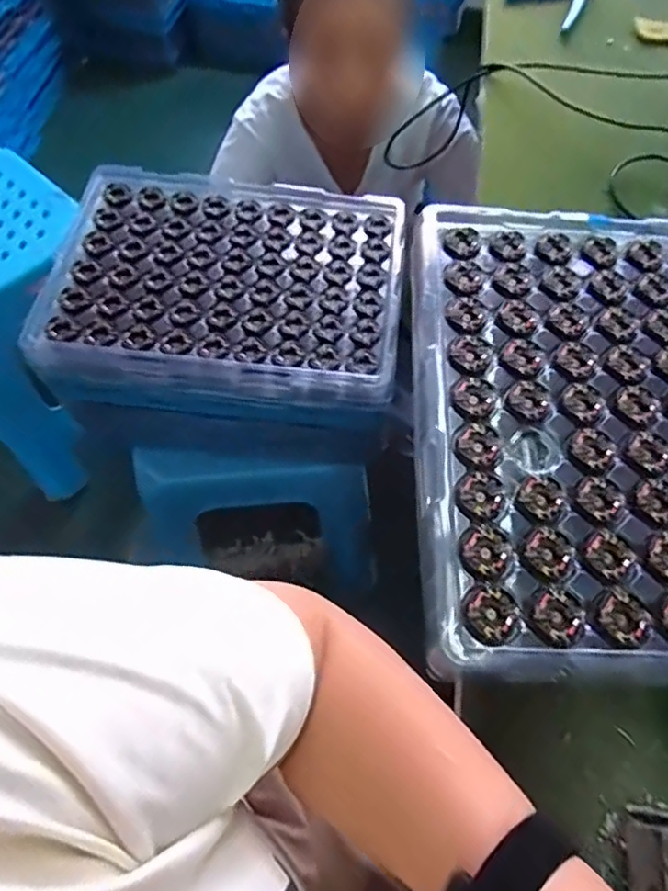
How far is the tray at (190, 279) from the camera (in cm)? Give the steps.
Edge pixels: (27, 317), (396, 357)
Real span: about 41.7 cm
Apparent span = sqrt((396 - 27)^2 + (357 - 317)^2) = 371 px
Focal length: about 590 px
Depth = focal length * real span / apparent span = 590 * 41.7 / 371 = 66.3 cm
